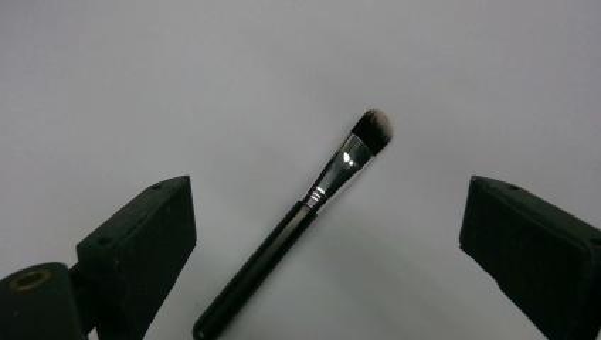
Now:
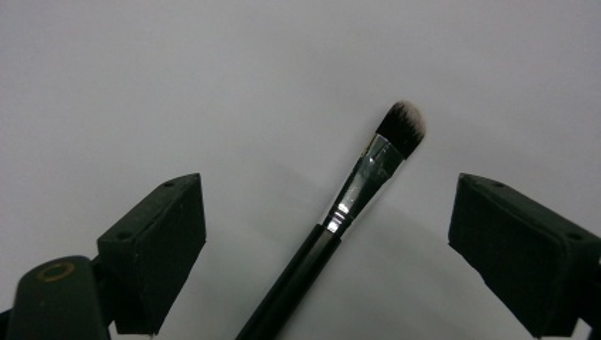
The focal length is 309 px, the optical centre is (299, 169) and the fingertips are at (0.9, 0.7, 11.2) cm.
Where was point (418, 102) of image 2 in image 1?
[388, 111]
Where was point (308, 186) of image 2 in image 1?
[293, 171]
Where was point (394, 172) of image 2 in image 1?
[364, 164]
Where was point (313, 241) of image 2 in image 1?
[292, 216]
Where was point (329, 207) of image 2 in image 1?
[309, 187]
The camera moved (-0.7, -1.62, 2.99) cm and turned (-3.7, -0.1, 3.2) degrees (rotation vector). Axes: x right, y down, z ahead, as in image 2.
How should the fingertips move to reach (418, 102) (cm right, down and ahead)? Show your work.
Same point in image 1: (388, 111)
Lens distortion: small
Without the rotation = (388, 111) rotated by (3.7, 0.1, -3.2) degrees = (386, 85)
Shift in x = 386 - 418 = -32 px
Pixels from centre = 386 - 299 = 87 px
Depth = (focal length * move right - pixels from centre * move ahead) / shift = (309 * (-0.7) - 87 * 2.99) / (-32) = (-216.3 - 260.13) / (-32) = -476.43 / (-32) = 14.9 cm
Right of the camera = (x - centre x) * depth / focal length = (418 - 299) * 14.9 / 309 = 5.7 cm
Down from the camera = (y - centre y) * depth / focal length = (102 - 169) * 14.9 / 309 = -3.2 cm
From the fingertips = (right, down, depth) - fingertips = (5.7, -3.2, 14.9) - (0.9, 0.7, 11.2) = (4.8, -3.9, 3.7) cm
Between the fingers? no
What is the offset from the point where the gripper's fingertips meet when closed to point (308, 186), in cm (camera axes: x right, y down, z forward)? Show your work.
Same point in image 1: (293, 171)
Lens distortion: small
Without the rotation = (293, 171) rotated by (3.7, 0.1, -3.2) degrees = (293, 151)
Shift in y = 151 - 186 = -35 px
Pixels from centre = 151 - 169 = -18 px
Depth = (focal length * move down - pixels from centre * move ahead) / shift = (309 * (-1.62) - (-18) * 2.99) / (-35) = (-500.58 - (-53.82)) / (-35) = -446.76 / (-35) = 12.8 cm
Right of the camera = (x - centre x) * depth / focal length = (308 - 299) * 12.8 / 309 = 0.4 cm
Down from the camera = (y - centre y) * depth / focal length = (186 - 169) * 12.8 / 309 = 0.7 cm
From the fingertips = (right, down, depth) - fingertips = (0.4, 0.7, 12.8) - (0.9, 0.7, 11.2) = (-0.5, 0.0, 1.6) cm
Between the fingers? maybe
